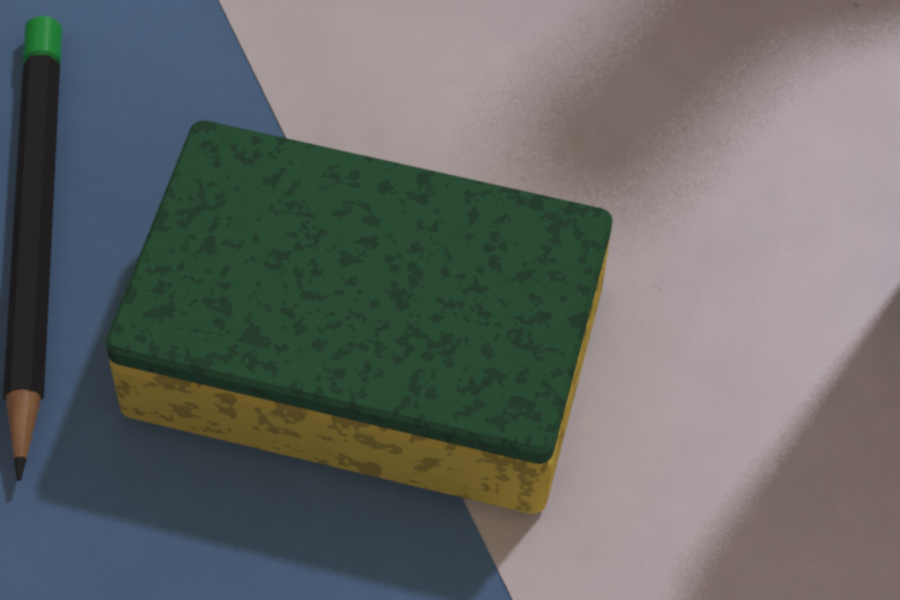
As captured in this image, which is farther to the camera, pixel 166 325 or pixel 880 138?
pixel 880 138

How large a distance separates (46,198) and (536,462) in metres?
0.12

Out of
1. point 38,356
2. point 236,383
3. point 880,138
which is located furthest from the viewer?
point 880,138

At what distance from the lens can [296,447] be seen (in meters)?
0.42

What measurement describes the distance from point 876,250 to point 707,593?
9.0 centimetres

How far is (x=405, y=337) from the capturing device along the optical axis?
1.338 ft

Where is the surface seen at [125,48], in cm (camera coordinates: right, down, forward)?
(-7.3, -5.7, 48.0)

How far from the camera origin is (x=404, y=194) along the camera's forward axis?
0.43 m

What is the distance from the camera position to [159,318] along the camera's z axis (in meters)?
0.41

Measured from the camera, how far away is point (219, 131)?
0.43m

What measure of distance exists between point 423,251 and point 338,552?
0.06 metres

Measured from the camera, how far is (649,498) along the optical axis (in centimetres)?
42.2

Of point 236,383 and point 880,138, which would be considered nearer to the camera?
point 236,383

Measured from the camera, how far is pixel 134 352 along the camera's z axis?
40.5 centimetres

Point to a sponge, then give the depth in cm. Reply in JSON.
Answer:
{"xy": [362, 315], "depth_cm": 41.0}

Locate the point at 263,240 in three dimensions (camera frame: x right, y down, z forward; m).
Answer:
(-0.037, -0.012, 0.419)

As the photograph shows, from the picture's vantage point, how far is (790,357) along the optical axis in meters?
0.44

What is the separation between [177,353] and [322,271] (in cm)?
3.3
